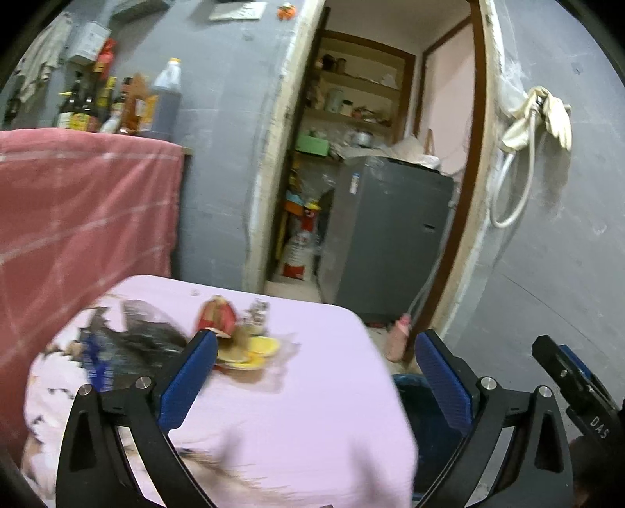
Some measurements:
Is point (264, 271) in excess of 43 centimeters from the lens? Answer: yes
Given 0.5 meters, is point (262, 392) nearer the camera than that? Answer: yes
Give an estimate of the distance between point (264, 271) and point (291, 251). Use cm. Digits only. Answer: 85.2
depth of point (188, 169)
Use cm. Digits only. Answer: 56.9
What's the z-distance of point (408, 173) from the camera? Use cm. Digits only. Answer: 96.5
